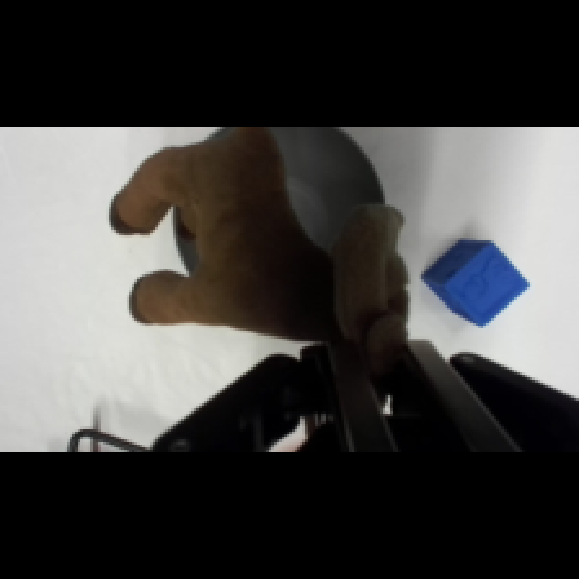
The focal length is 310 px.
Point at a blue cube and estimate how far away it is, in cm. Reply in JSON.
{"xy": [474, 280], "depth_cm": 28.0}
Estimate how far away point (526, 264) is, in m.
0.33
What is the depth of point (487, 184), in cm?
31.3
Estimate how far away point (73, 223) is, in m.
0.32
